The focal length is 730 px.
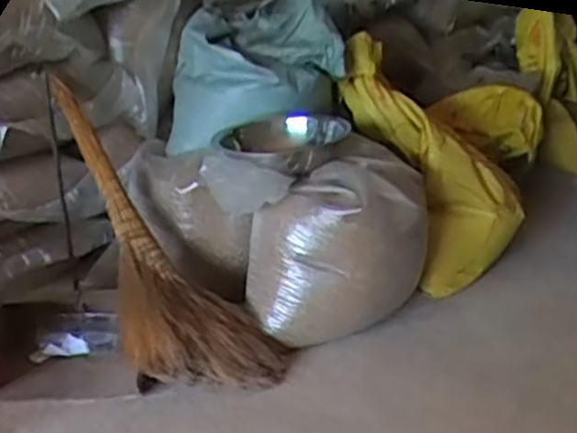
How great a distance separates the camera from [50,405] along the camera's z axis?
1333mm

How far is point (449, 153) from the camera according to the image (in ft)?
5.264

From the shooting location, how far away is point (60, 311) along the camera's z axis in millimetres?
1494

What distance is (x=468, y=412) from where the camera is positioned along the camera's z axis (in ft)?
4.335

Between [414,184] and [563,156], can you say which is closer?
[414,184]

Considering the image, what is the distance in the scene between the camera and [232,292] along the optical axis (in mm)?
1566

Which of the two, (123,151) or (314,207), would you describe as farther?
(123,151)

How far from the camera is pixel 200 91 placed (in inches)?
63.19

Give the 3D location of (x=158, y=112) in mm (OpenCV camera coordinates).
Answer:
(-300, -239, 1684)

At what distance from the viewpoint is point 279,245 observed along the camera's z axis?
1388 mm

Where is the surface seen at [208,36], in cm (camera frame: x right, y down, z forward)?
(-17.7, -39.8, 161.7)

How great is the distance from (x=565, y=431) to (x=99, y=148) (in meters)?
1.075

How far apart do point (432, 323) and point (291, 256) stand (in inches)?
16.03

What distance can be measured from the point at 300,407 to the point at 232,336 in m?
0.194

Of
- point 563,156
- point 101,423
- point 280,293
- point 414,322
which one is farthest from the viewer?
point 563,156

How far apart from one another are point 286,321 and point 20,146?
2.126 ft

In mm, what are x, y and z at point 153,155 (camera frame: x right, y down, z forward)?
(-304, -137, 1648)

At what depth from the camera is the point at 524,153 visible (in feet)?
6.771

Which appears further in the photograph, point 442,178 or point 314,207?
point 442,178

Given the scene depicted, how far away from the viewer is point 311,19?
1.558m

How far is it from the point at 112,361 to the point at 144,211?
32.8 centimetres

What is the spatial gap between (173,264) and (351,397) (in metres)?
0.456

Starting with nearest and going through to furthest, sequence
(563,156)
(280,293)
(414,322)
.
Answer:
(280,293)
(414,322)
(563,156)
